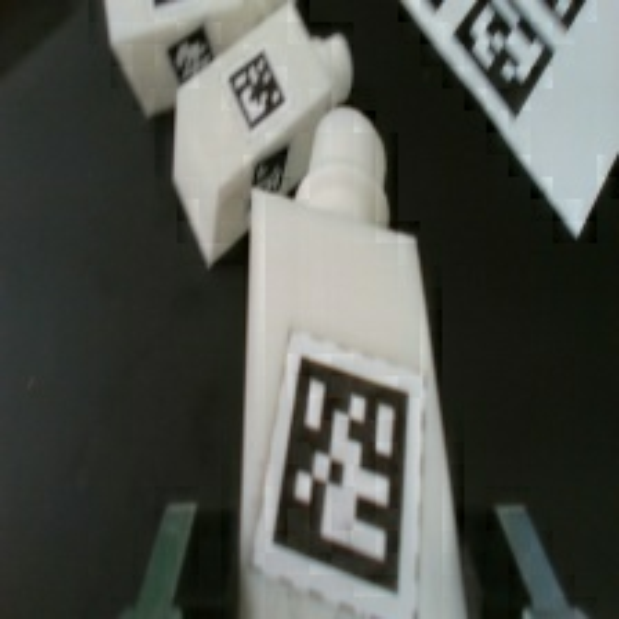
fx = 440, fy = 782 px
Q: Can I get the width of the black tag at 255,89? Report lengths in centimeters. Roughly is fine.
A: 2 centimetres
Q: What's the depth to the black tag at 255,89?
A. 20 centimetres
B. 11 centimetres
A: A
